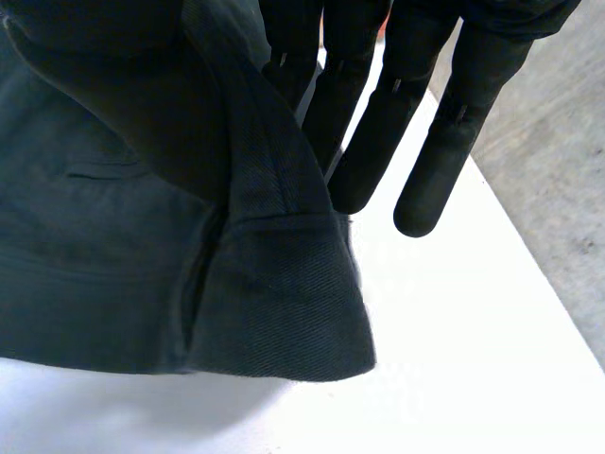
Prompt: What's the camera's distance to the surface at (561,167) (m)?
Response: 0.571

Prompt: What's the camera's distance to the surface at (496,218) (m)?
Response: 0.599

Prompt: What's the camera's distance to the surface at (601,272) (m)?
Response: 0.543

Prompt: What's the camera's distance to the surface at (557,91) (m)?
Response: 0.569

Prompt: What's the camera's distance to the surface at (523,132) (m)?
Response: 0.607

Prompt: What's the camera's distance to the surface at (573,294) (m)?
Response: 0.571

